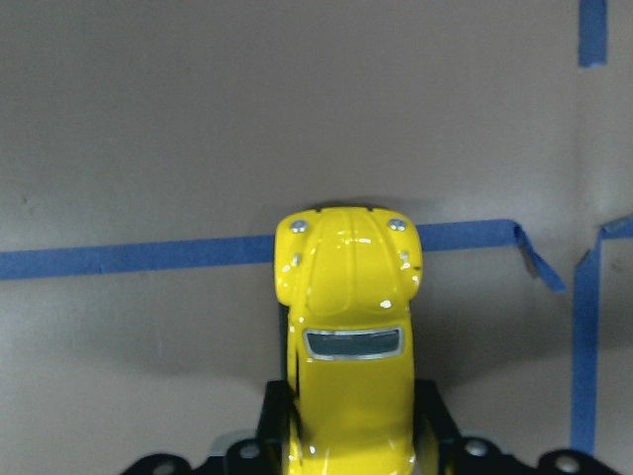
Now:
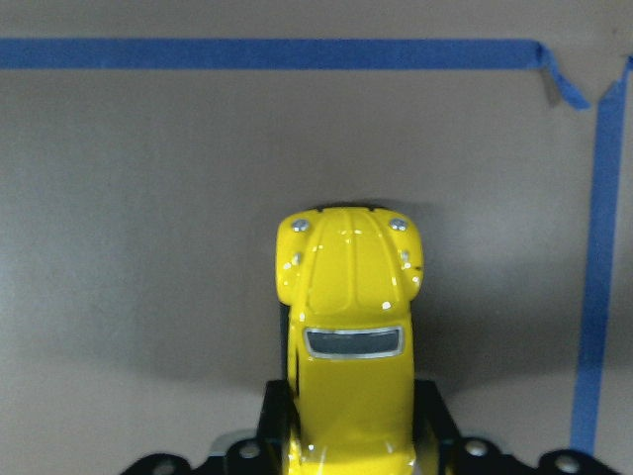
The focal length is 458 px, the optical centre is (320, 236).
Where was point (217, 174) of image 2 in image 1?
[217, 354]
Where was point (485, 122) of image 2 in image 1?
[468, 290]
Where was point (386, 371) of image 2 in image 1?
moved
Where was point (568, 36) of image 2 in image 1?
[543, 207]
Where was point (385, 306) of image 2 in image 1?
moved
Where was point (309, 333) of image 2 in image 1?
moved
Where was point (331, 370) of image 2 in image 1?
moved
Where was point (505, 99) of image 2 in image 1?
[487, 268]
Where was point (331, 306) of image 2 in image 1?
moved
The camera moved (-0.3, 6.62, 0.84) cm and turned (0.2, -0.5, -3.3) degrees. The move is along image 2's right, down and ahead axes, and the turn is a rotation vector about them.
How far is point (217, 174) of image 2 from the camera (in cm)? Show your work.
Match in image 1: (217, 354)
Lens distortion: small
With the camera's turn undone = (217, 354) rotated by (-0.2, 0.5, 3.3) degrees = (214, 349)
Disparity in y = 349 - 174 = 175 px
Pixels from centre = 349 - 236 = 113 px
Depth = (focal length * move down - pixels from centre * move ahead) / disparity = (458 * 6.62 - 113 * 0.84) / 175 = (3031.96 - 94.92) / 175 = 2937.04 / 175 = 16.8 cm
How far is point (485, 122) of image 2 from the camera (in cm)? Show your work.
Match in image 1: (468, 290)
Lens distortion: small
With the camera's turn undone = (468, 290) rotated by (-0.2, 0.5, 3.3) degrees = (469, 300)
Disparity in y = 300 - 122 = 178 px
Pixels from centre = 300 - 236 = 64 px
Depth = (focal length * move down - pixels from centre * move ahead) / disparity = (458 * 6.62 - 64 * 0.84) / 178 = (3031.96 - 53.76) / 178 = 2978.2 / 178 = 16.7 cm
